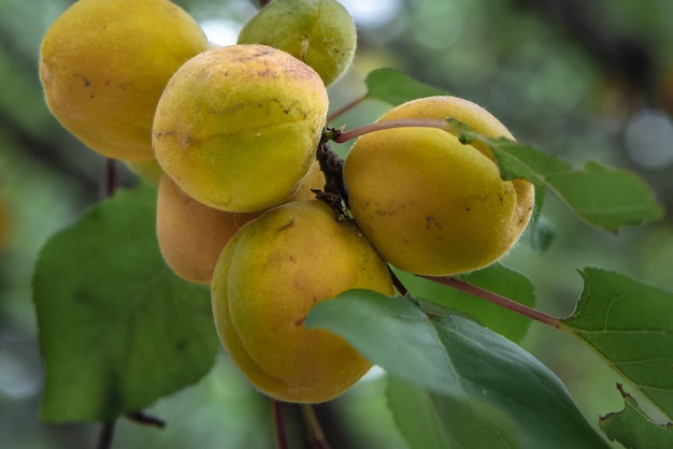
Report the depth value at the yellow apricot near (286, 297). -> approximately 24.5 cm
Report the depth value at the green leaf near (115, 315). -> approximately 34.8 cm
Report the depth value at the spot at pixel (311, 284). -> approximately 24.7 cm
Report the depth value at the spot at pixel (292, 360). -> approximately 24.7 cm
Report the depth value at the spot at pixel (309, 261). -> approximately 24.9 cm
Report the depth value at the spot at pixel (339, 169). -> approximately 27.2 cm
